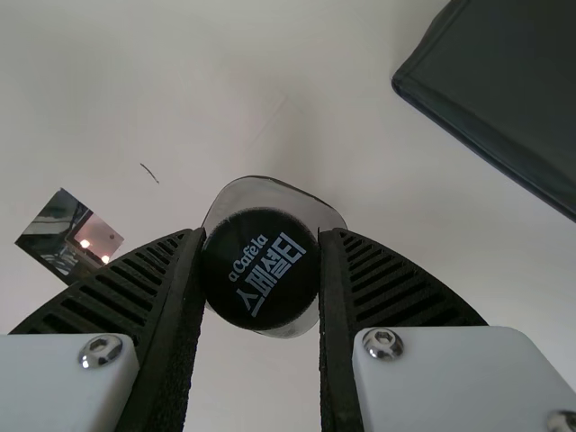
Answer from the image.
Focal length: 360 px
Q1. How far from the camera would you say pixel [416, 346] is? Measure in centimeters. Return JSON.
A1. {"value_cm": 6.3}

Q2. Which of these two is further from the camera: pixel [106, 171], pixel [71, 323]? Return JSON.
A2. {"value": "pixel [106, 171]"}

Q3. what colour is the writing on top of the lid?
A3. it's white or light grey.

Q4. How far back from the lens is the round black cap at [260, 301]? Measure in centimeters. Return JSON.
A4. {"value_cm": 10.8}

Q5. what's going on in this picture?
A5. a gripper with two ribbed fingers is closed around a bottle with a printed round lid, seen from above on a pale surface, with a small shiny square to the left and a dark object in the upper right corner.

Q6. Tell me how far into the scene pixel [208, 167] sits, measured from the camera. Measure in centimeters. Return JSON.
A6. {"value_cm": 29.7}

